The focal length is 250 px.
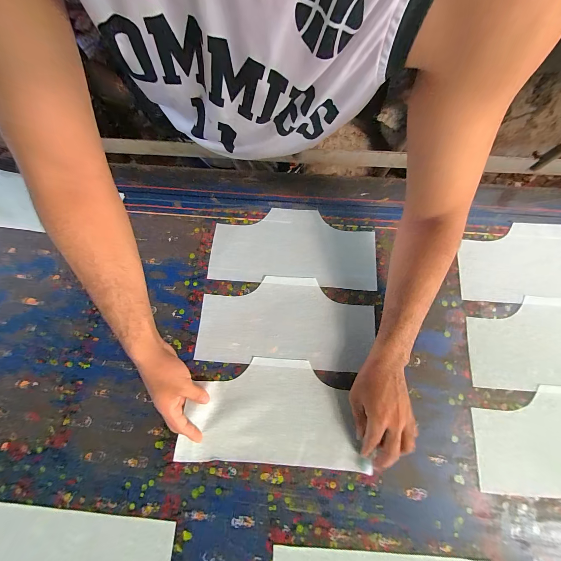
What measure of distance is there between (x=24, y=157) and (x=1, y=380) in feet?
1.46

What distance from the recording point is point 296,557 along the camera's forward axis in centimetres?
37.7

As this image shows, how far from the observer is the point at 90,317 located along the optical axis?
1.549ft

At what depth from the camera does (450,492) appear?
39.2 centimetres

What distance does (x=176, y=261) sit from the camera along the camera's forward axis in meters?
0.49

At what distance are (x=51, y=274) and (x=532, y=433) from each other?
0.91 m

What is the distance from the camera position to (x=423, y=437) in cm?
40.8

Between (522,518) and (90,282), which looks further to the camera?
(522,518)

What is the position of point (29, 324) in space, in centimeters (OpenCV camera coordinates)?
(-48.1, 8.4, 47.4)

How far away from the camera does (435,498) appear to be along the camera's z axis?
0.39m

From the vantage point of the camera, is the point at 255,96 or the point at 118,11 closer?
the point at 118,11

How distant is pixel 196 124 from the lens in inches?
15.33

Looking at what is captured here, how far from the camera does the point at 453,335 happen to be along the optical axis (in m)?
0.44

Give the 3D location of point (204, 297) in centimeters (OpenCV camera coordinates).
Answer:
(-14.5, 3.3, 47.5)

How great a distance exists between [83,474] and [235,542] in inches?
10.68

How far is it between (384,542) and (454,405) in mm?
234

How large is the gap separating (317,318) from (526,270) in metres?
0.41

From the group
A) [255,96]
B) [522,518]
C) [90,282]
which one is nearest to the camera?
[255,96]

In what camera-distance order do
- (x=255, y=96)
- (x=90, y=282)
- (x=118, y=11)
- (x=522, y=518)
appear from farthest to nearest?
1. (x=522, y=518)
2. (x=90, y=282)
3. (x=255, y=96)
4. (x=118, y=11)

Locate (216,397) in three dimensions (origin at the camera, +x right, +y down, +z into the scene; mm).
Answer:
(-110, 200, 423)

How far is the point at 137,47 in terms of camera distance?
0.23 metres

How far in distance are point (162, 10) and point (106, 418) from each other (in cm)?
55.2
